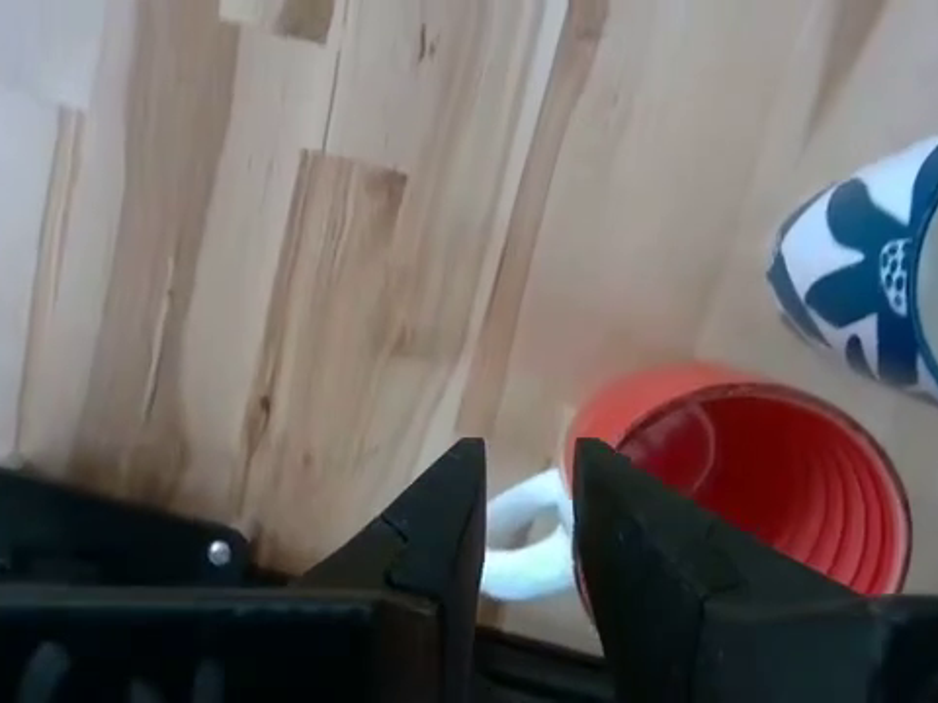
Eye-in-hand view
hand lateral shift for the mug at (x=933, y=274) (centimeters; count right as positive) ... 9.8
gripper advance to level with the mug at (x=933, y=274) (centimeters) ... 5.1
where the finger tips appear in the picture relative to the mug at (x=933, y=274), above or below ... below
